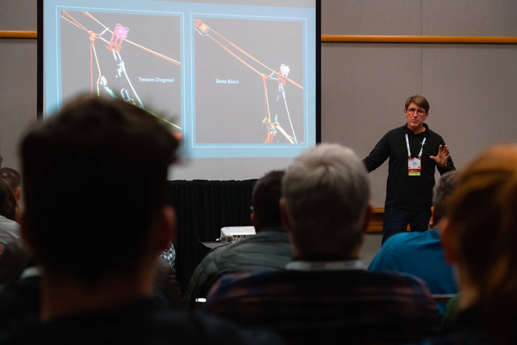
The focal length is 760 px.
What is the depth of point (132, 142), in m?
2.66
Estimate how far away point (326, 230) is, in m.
3.06
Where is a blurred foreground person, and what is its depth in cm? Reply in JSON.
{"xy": [423, 246], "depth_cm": 358.6}
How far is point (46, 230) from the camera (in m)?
2.67
